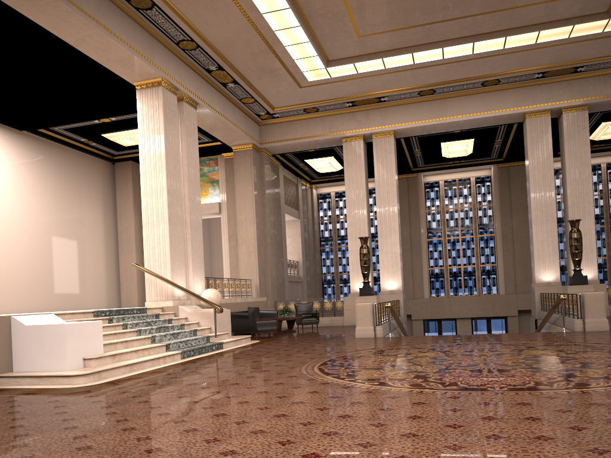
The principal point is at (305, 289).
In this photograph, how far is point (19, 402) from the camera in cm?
584

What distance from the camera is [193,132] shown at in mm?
13832

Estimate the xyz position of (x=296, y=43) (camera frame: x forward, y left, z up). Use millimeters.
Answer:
(13043, 229, 6094)

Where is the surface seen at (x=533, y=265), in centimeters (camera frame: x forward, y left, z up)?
(1648, -713, 74)

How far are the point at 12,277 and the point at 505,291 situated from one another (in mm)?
18675

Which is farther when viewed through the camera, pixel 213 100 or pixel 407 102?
pixel 407 102

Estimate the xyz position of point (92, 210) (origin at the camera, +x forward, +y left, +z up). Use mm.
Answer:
(18398, 7465, 2770)

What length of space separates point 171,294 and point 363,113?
9.33 meters

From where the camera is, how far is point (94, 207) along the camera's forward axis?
1853 centimetres

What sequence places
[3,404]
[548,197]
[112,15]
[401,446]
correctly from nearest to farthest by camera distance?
[401,446] → [3,404] → [112,15] → [548,197]

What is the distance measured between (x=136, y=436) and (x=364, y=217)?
1438cm

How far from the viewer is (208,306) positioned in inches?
486

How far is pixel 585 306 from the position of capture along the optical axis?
1102cm

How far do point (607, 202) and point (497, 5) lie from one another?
531 inches

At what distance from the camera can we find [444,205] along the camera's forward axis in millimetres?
23994

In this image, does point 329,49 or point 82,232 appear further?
point 82,232

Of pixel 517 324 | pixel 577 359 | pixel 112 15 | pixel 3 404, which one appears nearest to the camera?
pixel 3 404

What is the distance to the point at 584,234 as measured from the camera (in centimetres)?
1579

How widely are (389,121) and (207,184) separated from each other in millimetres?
6881

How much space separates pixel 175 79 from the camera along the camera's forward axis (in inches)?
506

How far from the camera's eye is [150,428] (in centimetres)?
431

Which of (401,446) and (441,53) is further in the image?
(441,53)

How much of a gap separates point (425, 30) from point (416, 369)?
974 cm
